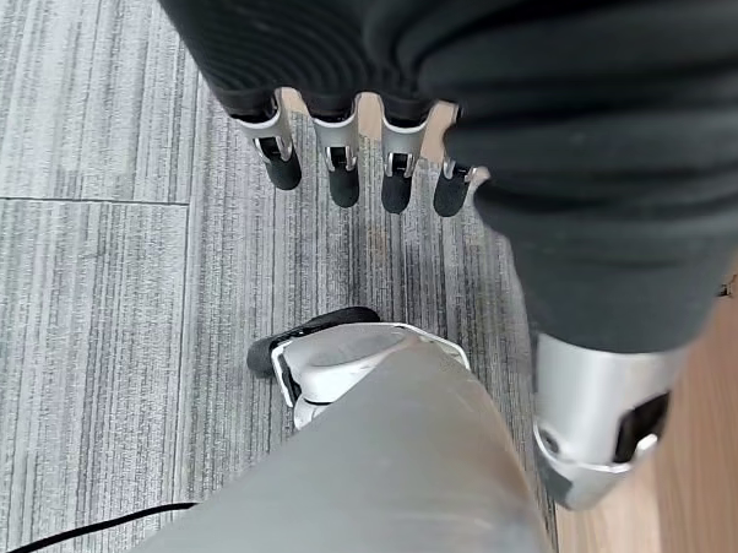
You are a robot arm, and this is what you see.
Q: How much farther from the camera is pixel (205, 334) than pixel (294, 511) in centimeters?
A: 45.0
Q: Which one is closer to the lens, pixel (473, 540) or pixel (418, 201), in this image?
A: pixel (473, 540)
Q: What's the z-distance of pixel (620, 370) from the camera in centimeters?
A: 6.4
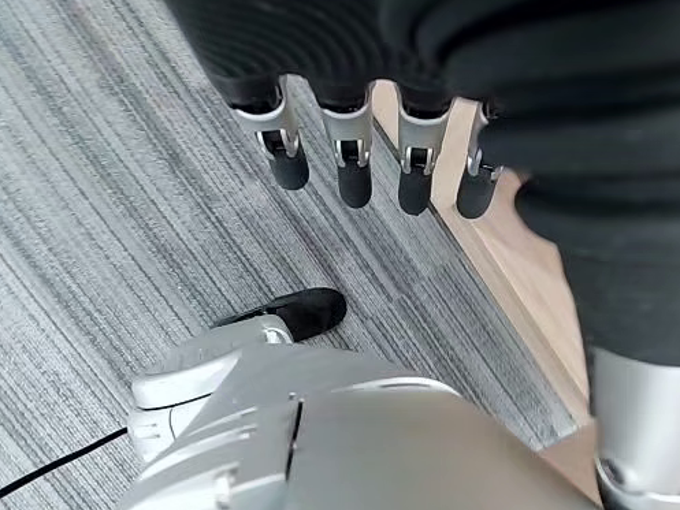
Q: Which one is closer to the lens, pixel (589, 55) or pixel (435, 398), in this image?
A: pixel (589, 55)
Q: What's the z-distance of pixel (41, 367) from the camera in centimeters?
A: 55.1
